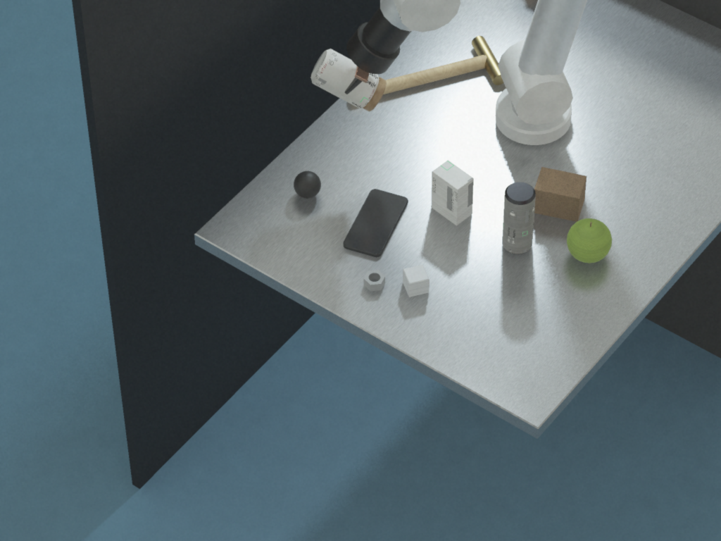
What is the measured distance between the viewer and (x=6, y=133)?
5.850 m

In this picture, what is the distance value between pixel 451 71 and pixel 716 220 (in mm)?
579

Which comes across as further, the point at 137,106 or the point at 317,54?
the point at 317,54

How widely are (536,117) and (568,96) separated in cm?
7.1

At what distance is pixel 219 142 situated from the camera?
4.776m

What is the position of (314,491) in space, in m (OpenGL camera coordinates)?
(-0.094, -0.451, -5.163)

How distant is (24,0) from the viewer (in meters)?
6.151

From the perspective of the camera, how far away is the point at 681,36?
4746mm

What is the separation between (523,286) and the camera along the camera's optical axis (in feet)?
14.227

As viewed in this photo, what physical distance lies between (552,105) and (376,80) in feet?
1.098

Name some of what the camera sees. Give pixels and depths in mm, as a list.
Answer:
- jar (340, 77): 4373 mm
- block (415, 280): 4298 mm

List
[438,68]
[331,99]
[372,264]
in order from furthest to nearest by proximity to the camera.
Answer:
[331,99] → [438,68] → [372,264]

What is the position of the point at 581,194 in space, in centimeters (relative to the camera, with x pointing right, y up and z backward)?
(38.6, 13.3, -440.9)

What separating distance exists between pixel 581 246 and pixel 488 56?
1.704 ft

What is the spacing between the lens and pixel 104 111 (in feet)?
14.389

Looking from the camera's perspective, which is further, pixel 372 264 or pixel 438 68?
pixel 438 68

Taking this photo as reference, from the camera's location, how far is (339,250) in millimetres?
4394

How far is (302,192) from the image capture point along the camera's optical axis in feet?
14.593
